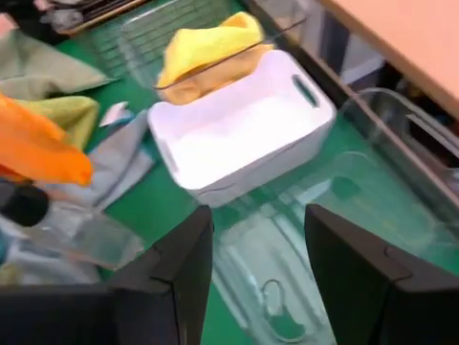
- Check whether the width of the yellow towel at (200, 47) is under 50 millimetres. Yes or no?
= no
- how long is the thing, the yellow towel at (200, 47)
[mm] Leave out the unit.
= 150
